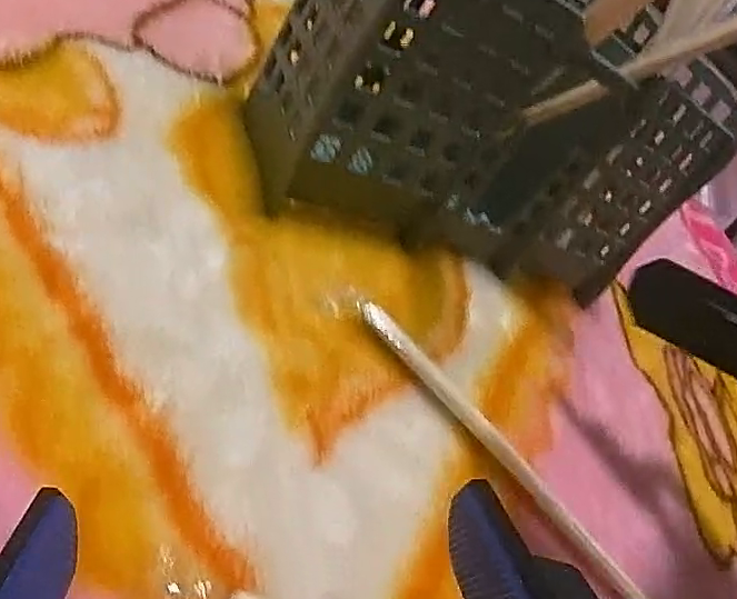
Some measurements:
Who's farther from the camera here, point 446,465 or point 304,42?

point 304,42

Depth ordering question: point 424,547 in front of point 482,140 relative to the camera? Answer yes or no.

yes

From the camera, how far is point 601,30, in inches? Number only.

8.0

